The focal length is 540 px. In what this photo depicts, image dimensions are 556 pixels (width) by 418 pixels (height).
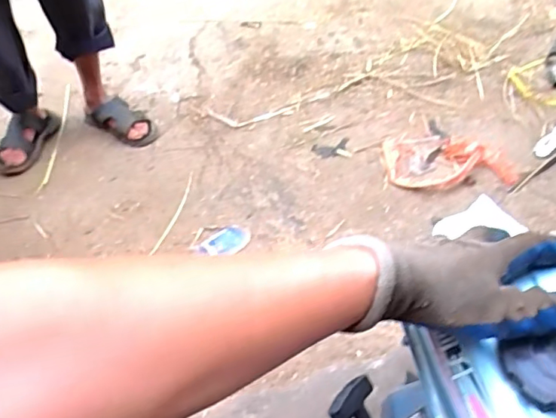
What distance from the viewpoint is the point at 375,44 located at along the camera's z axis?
1.69 m

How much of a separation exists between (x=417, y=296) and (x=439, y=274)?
0.02 metres

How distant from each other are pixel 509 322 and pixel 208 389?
0.607 ft

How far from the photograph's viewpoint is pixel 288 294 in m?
0.28

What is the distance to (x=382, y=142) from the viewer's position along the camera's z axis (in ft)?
4.25

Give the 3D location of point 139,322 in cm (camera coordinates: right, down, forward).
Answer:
(-6.2, 5.1, 24.0)

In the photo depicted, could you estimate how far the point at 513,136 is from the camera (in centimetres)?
124.1

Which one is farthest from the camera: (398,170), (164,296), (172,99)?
(172,99)

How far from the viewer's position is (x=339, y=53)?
1.67 metres

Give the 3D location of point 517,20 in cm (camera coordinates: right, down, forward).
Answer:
(76.5, -60.1, 171.3)

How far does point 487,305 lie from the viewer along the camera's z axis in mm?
323

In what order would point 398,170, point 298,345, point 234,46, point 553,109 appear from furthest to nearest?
point 234,46, point 553,109, point 398,170, point 298,345

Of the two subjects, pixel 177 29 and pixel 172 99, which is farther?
pixel 177 29

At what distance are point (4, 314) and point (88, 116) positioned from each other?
4.615ft

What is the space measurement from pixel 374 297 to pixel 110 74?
1.63 metres

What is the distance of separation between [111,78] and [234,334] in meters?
1.61

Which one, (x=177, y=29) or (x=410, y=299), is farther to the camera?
(x=177, y=29)

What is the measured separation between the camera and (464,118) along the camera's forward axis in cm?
133.5

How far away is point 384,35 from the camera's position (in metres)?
1.73

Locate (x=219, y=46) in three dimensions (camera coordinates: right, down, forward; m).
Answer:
(-0.194, -0.541, 1.783)

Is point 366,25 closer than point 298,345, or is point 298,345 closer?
point 298,345

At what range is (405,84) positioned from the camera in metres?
1.51

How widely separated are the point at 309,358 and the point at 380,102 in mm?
817
